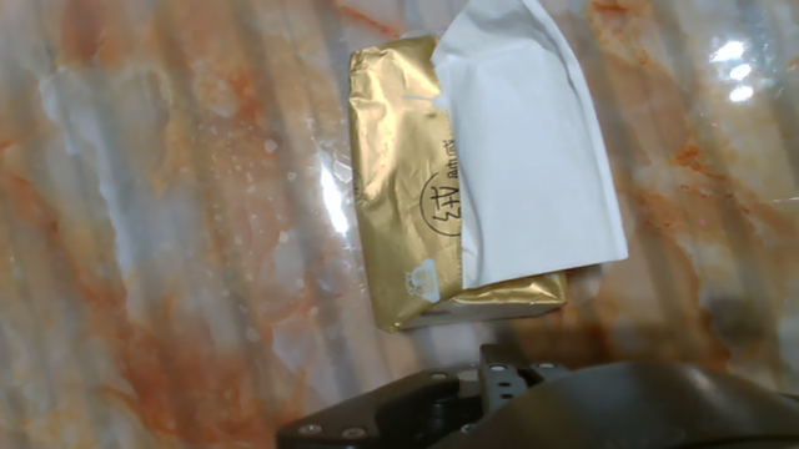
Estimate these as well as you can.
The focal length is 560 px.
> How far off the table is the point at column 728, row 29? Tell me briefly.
Its height is 0.0 cm.
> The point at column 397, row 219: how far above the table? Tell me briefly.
It's 5.0 cm up.
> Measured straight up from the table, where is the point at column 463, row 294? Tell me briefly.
It's 5.1 cm up.
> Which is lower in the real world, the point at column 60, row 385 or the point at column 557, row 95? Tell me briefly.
It's the point at column 60, row 385.
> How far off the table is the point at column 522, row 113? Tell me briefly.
Its height is 6.9 cm.
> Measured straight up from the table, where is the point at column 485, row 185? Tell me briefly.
Its height is 6.9 cm.
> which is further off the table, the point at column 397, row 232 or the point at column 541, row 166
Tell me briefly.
The point at column 541, row 166 is higher.
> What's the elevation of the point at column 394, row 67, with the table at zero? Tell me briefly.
Its height is 5.2 cm.
